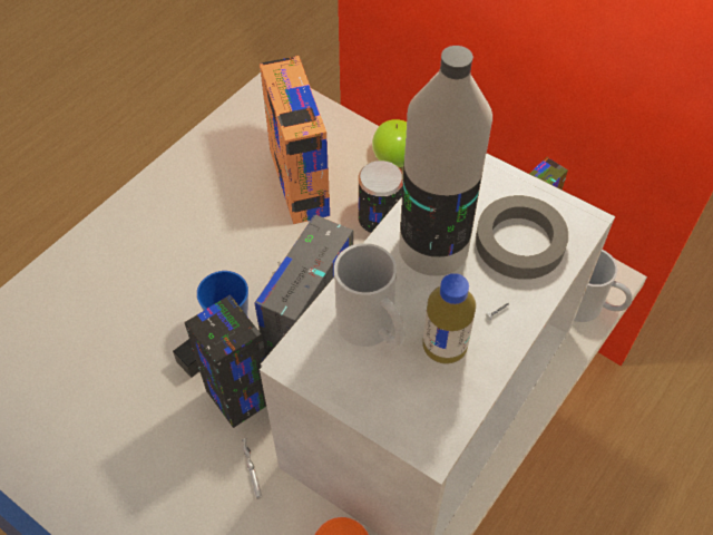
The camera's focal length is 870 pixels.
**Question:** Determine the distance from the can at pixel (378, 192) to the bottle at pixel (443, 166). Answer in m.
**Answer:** 0.5 m

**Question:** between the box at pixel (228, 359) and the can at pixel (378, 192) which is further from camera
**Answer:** the can

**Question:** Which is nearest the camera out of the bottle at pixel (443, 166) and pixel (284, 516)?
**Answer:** the bottle at pixel (443, 166)

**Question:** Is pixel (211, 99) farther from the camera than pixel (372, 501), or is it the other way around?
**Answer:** pixel (211, 99)

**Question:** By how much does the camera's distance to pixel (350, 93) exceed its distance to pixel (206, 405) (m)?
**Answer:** 0.7 m

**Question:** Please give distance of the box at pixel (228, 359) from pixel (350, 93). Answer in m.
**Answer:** 1.0 m

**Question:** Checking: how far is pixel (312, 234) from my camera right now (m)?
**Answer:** 1.2 m

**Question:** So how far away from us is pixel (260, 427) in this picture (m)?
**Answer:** 1.3 m

